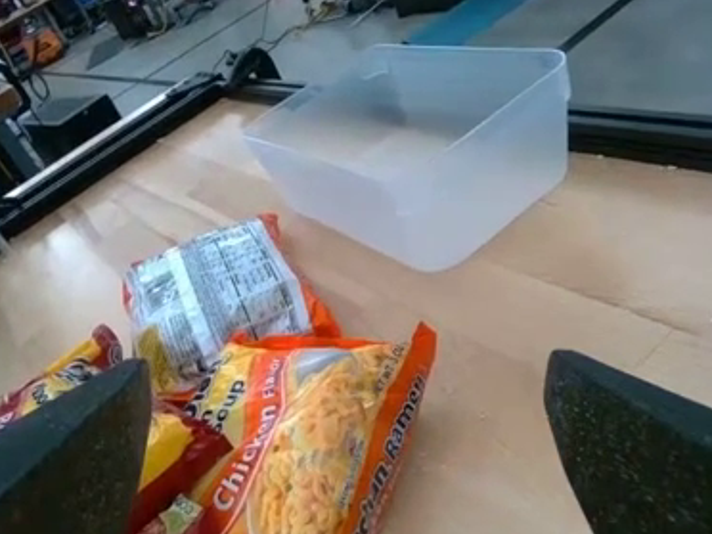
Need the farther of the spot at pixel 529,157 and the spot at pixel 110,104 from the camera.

The farther one is the spot at pixel 110,104.

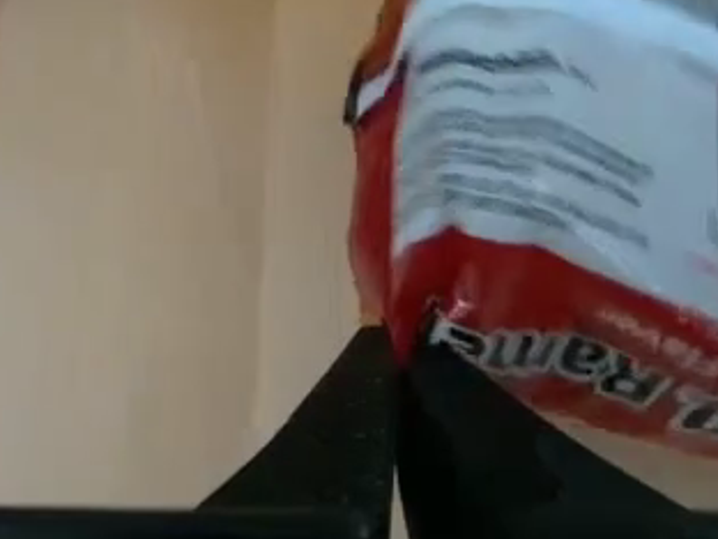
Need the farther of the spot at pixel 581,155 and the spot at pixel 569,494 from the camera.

The farther one is the spot at pixel 581,155.

